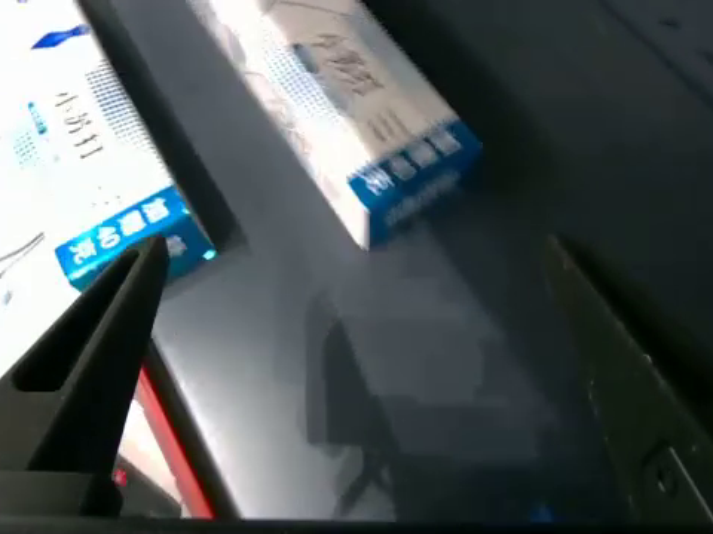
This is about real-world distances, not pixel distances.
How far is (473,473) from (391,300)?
0.077 meters

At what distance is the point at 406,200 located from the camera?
21.0 cm

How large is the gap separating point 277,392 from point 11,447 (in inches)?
5.52

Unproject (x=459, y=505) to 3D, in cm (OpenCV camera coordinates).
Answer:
(4.0, 9.3, 19.4)

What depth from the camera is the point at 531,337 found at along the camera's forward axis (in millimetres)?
217

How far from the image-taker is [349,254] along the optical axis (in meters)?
0.226

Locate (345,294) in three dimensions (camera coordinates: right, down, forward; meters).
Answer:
(-0.005, 0.012, 0.219)

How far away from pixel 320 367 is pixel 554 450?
0.100 metres

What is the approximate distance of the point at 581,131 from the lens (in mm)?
250

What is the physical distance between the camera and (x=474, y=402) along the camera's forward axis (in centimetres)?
20.8

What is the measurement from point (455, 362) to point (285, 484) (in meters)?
0.085

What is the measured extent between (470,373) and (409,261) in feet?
0.179

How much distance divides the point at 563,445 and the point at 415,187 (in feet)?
0.396

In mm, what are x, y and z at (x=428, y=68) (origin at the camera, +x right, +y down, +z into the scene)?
(38, -106, 265)

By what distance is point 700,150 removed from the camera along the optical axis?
24.7 centimetres

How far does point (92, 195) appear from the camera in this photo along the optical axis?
7.54 inches

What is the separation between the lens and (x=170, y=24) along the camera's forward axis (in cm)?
27.8

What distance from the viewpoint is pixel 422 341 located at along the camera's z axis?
21.4cm
